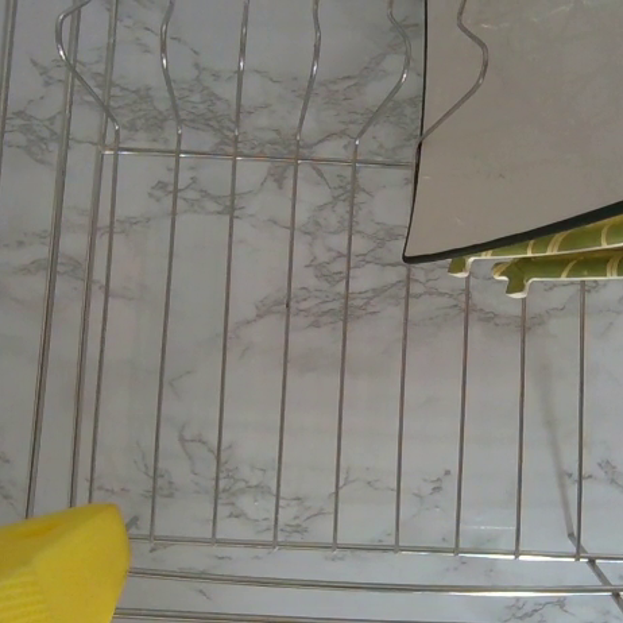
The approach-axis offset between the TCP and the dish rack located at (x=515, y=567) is 13.7 cm.
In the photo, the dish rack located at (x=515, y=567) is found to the right of the gripper.
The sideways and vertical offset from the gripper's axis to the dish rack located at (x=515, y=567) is 6.8 cm right and 16.5 cm down.
